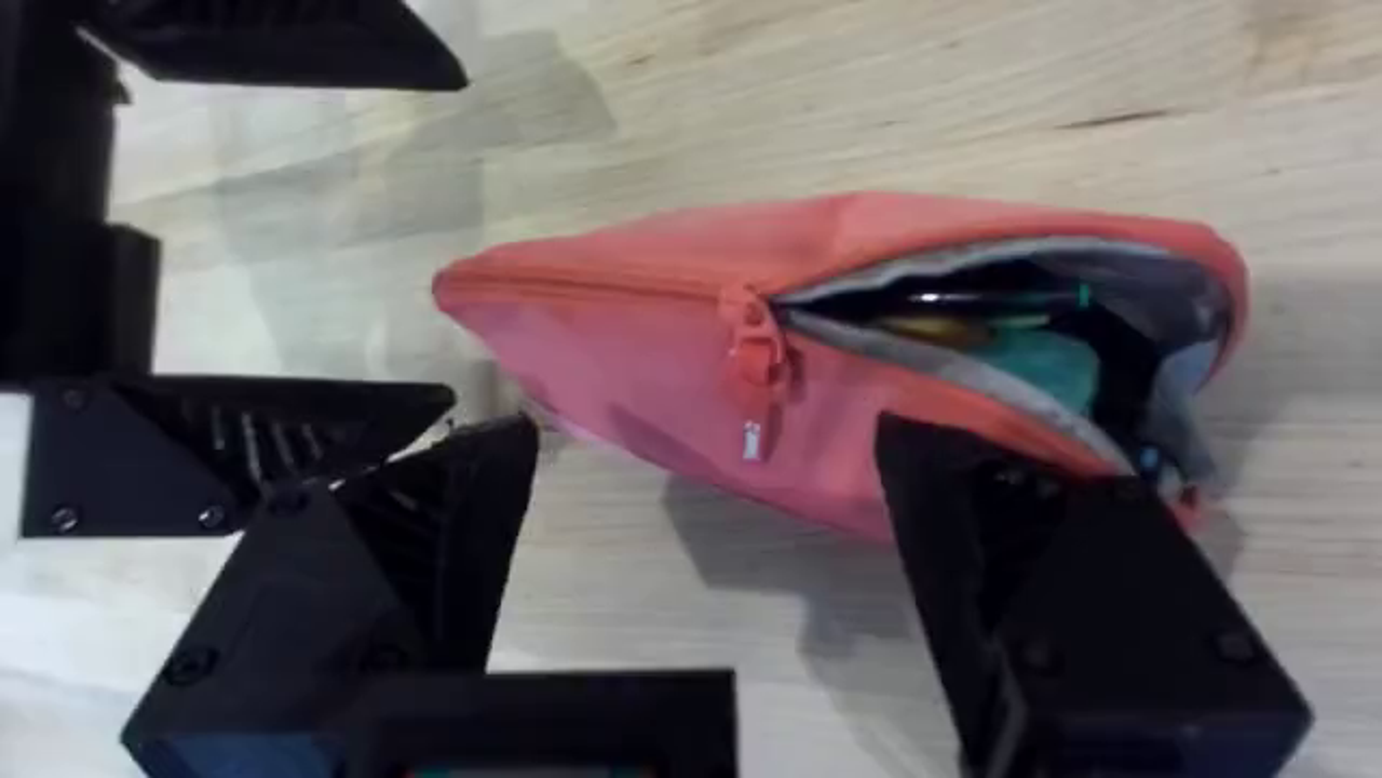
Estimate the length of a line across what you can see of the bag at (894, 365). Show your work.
Physical size ≈ 20.6 cm
Edge pixels: (502, 365), (1221, 365)
Size in the image = 1221 - 502 = 719 px
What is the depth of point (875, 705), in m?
0.264
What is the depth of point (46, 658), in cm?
46.7
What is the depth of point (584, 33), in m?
0.325
